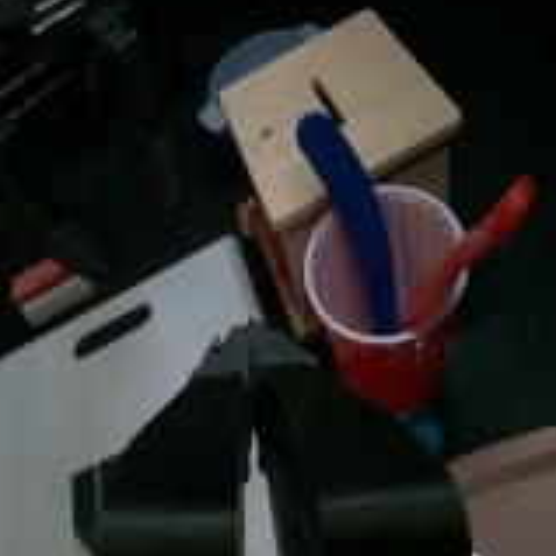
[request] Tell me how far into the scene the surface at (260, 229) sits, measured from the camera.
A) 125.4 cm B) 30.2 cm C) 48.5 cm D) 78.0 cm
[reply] C) 48.5 cm
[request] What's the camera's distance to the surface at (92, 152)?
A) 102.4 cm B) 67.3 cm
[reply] B) 67.3 cm
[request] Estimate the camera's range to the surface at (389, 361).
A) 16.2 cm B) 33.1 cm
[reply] B) 33.1 cm
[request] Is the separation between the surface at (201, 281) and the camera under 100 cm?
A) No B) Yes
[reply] B) Yes
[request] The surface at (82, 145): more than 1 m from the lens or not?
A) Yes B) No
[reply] B) No
